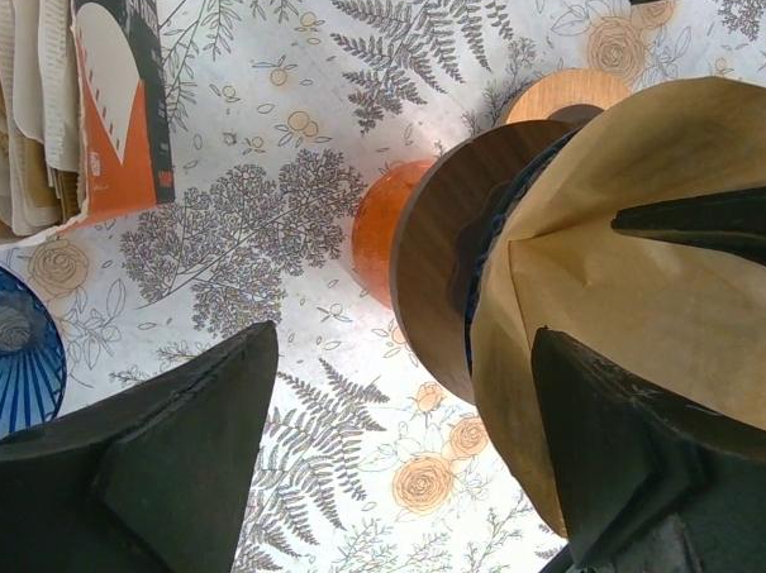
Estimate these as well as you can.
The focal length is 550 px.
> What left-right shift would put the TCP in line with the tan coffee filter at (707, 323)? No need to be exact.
About 0.08 metres right, I think.
